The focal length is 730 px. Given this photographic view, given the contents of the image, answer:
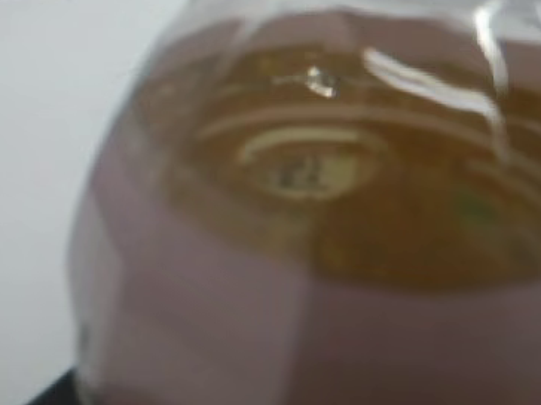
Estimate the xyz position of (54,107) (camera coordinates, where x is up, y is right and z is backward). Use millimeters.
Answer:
(50, -111, -390)

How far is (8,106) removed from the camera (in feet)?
1.267

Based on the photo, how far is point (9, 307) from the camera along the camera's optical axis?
0.273 metres

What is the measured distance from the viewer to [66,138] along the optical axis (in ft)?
1.199

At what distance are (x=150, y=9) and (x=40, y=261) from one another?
0.265 meters

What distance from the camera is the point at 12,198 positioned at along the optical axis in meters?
0.325

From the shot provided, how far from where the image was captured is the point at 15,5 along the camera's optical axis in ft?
1.619

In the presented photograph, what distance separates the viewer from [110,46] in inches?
17.88

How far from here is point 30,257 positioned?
29.5 centimetres

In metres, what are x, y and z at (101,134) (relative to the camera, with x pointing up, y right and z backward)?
(0.035, -0.084, -0.374)

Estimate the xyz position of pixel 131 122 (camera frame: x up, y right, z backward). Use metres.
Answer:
(0.042, -0.072, -0.386)

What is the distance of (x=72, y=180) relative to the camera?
337mm

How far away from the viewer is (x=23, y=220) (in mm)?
313

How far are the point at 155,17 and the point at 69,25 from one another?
0.056 metres
